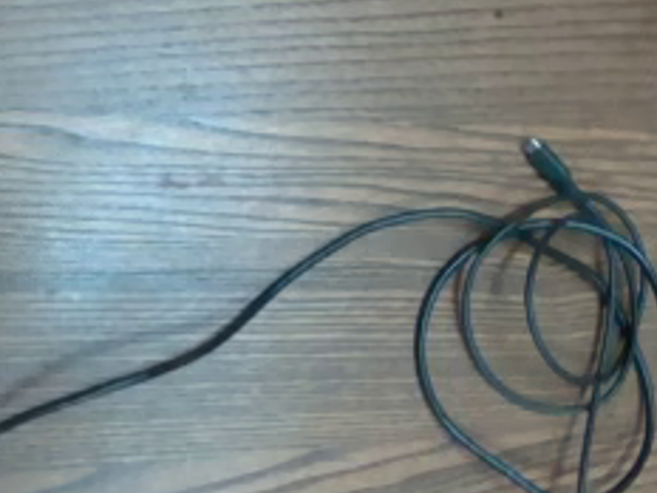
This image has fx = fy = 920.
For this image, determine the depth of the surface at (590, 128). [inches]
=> 20.3
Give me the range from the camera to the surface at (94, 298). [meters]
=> 0.424
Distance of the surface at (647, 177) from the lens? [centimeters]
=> 52.7
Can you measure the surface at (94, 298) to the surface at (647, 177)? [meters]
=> 0.312
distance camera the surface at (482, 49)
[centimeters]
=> 49.5
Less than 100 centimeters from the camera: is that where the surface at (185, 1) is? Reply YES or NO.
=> YES
